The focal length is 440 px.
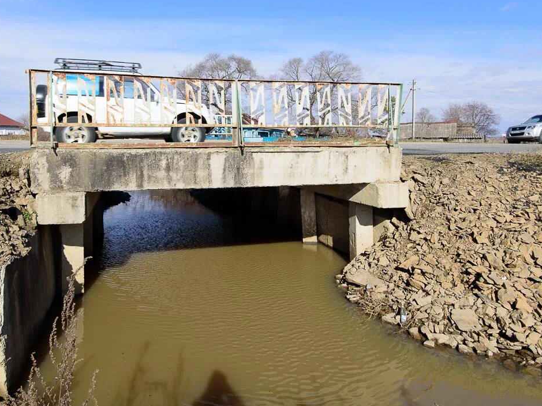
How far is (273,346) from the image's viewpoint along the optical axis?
258 inches

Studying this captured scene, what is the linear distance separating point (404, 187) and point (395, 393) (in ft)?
15.7

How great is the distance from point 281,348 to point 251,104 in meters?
4.27

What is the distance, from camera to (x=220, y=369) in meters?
5.86

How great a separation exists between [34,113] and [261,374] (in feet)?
17.4

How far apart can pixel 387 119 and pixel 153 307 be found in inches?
227

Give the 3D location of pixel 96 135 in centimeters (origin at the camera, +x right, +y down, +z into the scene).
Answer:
(-351, -136, 882)

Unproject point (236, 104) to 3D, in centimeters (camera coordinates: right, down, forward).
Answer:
(-60, -171, 765)

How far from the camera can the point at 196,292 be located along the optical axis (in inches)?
343

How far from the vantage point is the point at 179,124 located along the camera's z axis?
751cm

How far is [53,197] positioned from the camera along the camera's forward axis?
727 centimetres

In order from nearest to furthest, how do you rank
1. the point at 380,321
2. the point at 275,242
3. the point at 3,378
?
the point at 3,378 < the point at 380,321 < the point at 275,242

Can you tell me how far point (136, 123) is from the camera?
7.45 m

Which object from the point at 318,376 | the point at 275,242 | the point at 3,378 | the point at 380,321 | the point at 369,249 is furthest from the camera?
the point at 275,242

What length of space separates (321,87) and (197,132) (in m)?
2.61

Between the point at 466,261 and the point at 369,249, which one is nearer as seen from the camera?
the point at 466,261

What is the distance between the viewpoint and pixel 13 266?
504 centimetres

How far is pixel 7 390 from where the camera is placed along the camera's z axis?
178 inches

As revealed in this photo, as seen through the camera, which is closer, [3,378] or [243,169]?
[3,378]

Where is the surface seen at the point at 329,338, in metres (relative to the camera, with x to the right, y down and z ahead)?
(0.91, 2.10, 6.84)

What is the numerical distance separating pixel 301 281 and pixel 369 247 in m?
1.77

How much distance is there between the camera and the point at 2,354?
4.44 m

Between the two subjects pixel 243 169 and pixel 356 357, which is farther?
pixel 243 169
